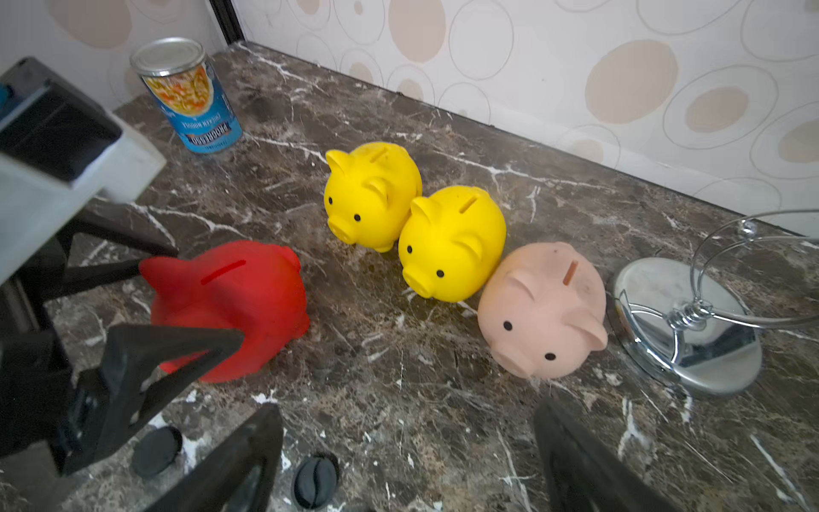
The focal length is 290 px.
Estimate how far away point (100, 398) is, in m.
0.12
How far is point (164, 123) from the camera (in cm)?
46.6
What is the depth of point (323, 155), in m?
0.44
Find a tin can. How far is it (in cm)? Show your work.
Pixel: (187, 95)
Endpoints: (163, 112), (215, 77)
Size in pixels = sqrt((215 - 163)^2 + (112 - 77)^2) = 63 px
Physical size: about 8.0 cm
Distance from the camera = focal length * physical size / size in pixels = 290 * 8.0 / 63 = 36.8 cm
